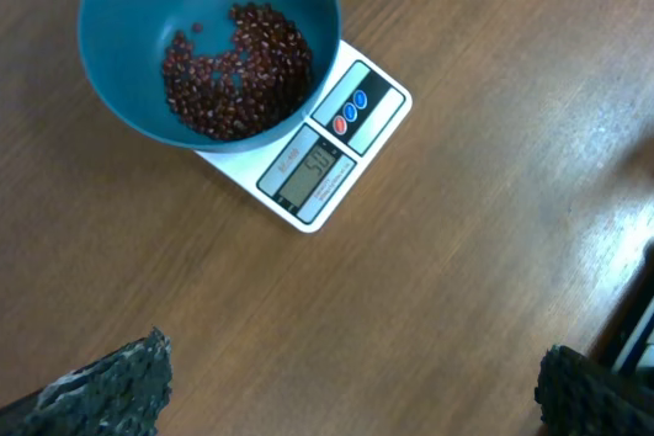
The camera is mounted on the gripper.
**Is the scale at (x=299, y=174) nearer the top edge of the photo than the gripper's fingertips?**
Yes.

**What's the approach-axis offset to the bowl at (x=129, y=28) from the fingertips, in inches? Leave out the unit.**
10

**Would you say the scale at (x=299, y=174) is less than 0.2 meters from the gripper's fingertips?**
No.

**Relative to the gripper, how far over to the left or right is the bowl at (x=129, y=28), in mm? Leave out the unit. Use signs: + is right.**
-169

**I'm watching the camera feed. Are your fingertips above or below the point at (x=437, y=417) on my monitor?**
Above.

